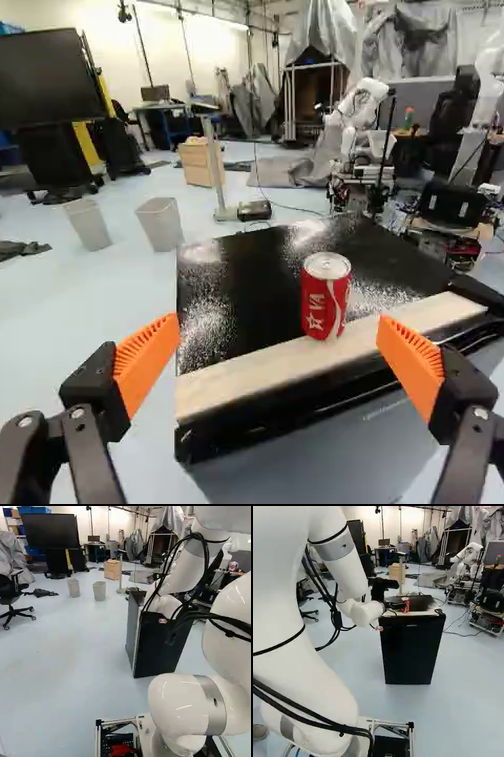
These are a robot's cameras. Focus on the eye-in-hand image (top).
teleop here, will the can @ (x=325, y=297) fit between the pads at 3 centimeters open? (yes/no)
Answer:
No
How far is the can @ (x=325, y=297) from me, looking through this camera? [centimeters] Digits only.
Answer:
28.7
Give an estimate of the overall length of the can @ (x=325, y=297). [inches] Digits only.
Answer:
4.4
